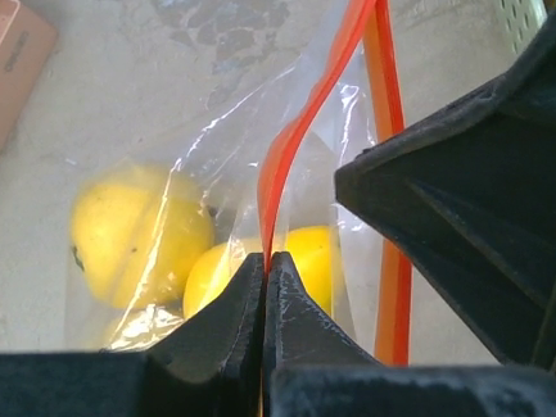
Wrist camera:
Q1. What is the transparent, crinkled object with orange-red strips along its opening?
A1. It is a clear plastic bag.

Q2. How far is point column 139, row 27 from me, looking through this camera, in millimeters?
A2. Roughly 363 mm

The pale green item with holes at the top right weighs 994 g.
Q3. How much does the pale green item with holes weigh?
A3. 994 g

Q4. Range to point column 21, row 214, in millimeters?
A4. Roughly 359 mm

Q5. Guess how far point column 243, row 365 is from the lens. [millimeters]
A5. Roughly 74 mm

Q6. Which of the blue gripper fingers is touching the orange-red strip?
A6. None are blue; the gripper fingers are black.

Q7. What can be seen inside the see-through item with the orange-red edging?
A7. Rounded yellow objects are inside the clear plastic bag.

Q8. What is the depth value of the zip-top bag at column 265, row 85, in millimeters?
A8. Roughly 335 mm

